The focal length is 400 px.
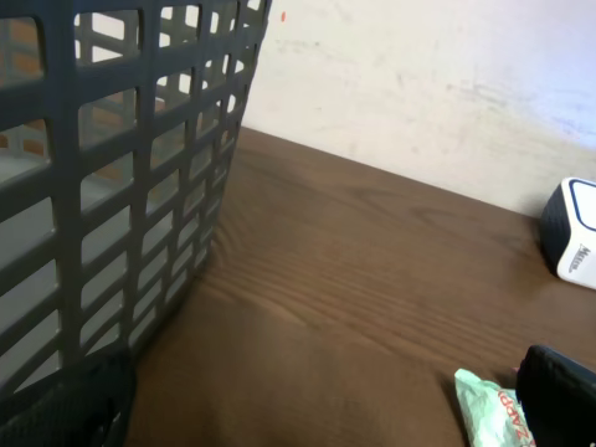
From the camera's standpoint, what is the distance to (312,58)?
56.1 cm

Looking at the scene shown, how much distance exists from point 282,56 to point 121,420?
552 millimetres

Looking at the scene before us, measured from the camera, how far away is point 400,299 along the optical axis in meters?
0.372

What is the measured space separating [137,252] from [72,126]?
84mm

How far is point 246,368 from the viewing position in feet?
0.928

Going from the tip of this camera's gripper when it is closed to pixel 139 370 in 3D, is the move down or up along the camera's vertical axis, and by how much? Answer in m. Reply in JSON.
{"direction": "down", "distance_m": 0.061}

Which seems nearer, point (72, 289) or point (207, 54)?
point (72, 289)

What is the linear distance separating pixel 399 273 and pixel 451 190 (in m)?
0.252

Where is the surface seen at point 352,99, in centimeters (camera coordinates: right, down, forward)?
(7.8, -17.7, 57.3)

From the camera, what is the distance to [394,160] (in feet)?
1.959

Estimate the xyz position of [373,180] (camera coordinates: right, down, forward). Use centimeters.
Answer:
(10.8, -6.1, 57.0)

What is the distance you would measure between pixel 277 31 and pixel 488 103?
30.4cm

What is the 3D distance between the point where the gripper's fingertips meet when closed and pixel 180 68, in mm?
124

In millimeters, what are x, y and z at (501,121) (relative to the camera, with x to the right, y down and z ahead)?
(277, -140, 530)

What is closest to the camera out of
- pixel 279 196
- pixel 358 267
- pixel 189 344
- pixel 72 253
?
pixel 72 253

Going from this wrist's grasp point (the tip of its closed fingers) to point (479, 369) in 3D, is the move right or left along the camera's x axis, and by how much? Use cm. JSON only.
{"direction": "right", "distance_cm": 14.4}

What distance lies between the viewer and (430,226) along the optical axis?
1.626ft

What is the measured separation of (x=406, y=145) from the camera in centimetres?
58.2

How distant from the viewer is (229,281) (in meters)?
0.350

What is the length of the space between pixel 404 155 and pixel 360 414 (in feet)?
1.347

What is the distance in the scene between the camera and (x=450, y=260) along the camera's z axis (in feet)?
1.456

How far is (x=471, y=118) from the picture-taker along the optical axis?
53.9 centimetres

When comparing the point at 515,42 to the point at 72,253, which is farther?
the point at 515,42

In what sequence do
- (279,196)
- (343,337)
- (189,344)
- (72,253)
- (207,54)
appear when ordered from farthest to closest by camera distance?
1. (279,196)
2. (343,337)
3. (189,344)
4. (207,54)
5. (72,253)

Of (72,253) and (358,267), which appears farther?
(358,267)

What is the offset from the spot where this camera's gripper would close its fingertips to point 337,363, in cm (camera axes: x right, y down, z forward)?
(2.4, 7.1, 20.5)

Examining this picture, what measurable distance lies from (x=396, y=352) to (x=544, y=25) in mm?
434
